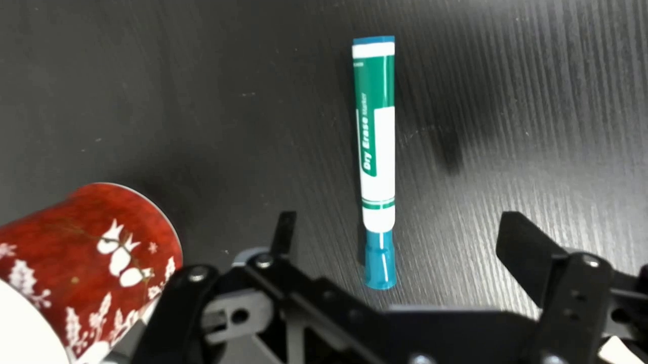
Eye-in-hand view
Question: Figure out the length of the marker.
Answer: Probably 13.5 centimeters.

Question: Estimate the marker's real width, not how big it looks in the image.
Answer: I'd estimate 1.9 centimeters.

